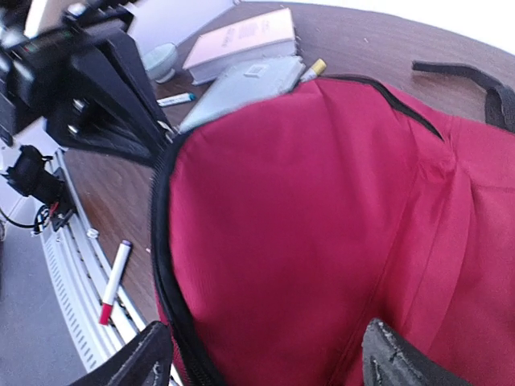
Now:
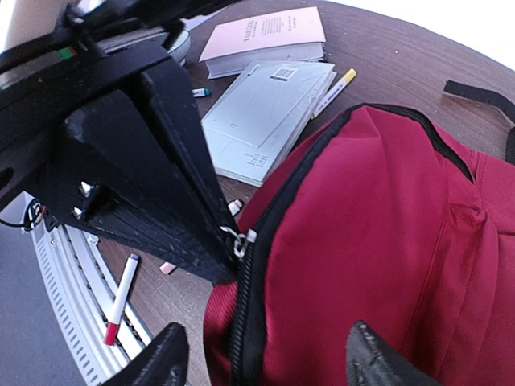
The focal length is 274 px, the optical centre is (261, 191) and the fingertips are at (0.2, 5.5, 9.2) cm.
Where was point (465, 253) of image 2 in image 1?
[435, 201]
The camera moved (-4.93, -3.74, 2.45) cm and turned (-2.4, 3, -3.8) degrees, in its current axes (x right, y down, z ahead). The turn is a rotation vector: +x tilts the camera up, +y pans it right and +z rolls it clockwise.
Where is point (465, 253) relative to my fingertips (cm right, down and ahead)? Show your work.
Match in image 1: (435, 201)
Lens distortion: too large to triangulate
Depth by eye ≈ 19.0 cm
Right of the camera ≈ 18.0 cm
Down from the camera ≈ 5.5 cm
From the fingertips = (right, down, depth) - fingertips = (18.0, 5.5, 19.0) - (0.2, 5.5, 9.2) = (17.8, 0.0, 9.8) cm
Between the fingers? no
